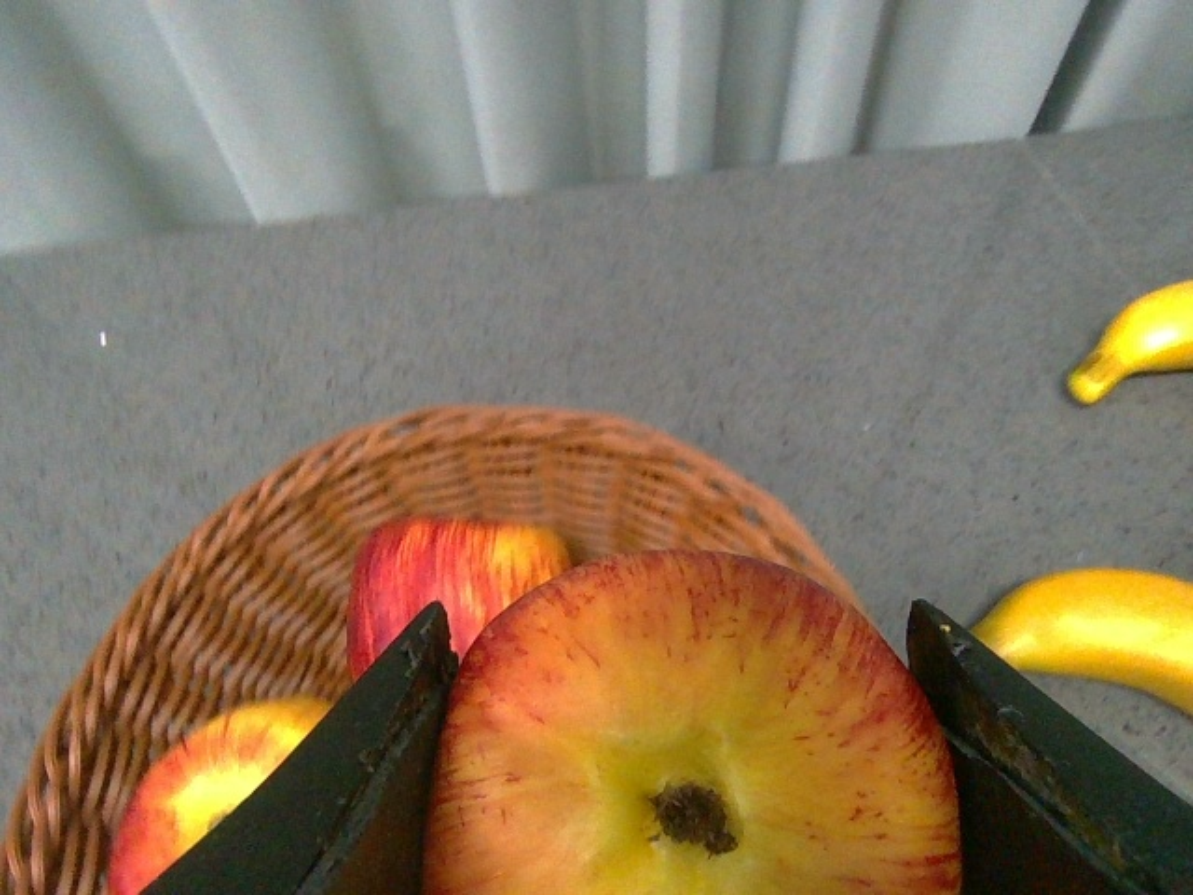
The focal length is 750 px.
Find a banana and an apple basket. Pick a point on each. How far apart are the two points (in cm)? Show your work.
Banana: at (1115, 625), depth ≈ 24.7 cm
Apple basket: at (233, 623), depth ≈ 24.3 cm
Gap across the image ≈ 29.3 cm
Depth gap = 24.7 - 24.3 = 0.4 cm
Total distance = √(gap across the image² + depth gap²) = √(29.3² + 0.4²) = 29.3 cm
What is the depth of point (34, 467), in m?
0.343
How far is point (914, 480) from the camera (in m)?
0.316
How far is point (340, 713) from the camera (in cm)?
7.3
